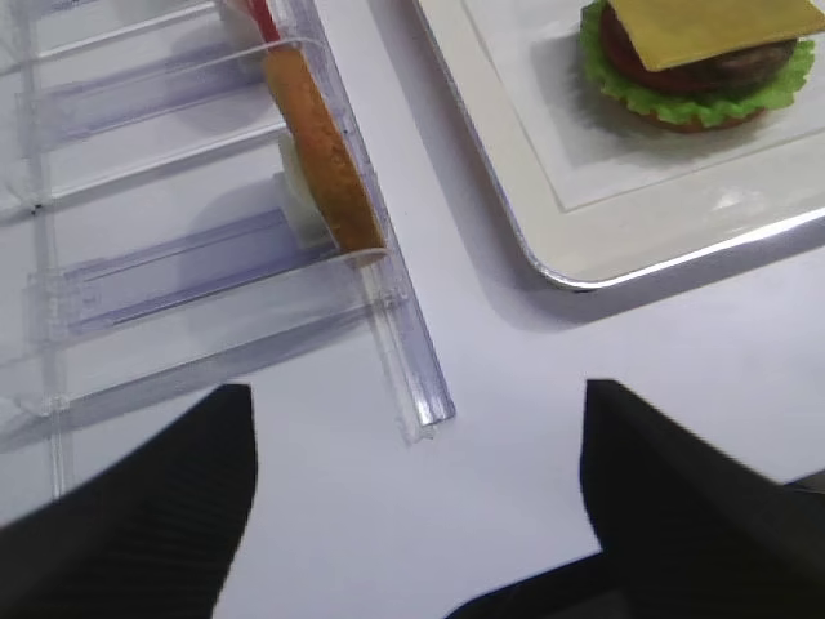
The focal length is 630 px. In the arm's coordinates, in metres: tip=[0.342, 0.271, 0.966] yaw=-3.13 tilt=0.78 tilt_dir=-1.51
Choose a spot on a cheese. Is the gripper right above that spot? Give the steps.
Cheese: pixel (674, 32)
Spot straight below the gripper: (431, 497)
Gap right in the image ≈ 0.119 m
Gap up in the image ≈ 0.204 m
Image right, in the arm's axes = (cos(yaw), sin(yaw)) = (cos(-3.13), sin(-3.13)) = (-1.000, -0.012)
Image up, in the arm's axes = (-sin(yaw), cos(yaw)) = (0.012, -1.000)
Move = gap right × image right + gap up × image up = 0.119 × (-1.000, -0.012) + 0.204 × (0.012, -1.000) = (-0.117, -0.205) m
Goal = tip + move = (0.342, 0.271) + (-0.117, -0.205) = (0.225, 0.066) m
Length of the move = √((-0.117)² + (-0.205)²) = 0.236 m
Lined up (within 0.02 m)? 0.236 ≥ 0.02, so no
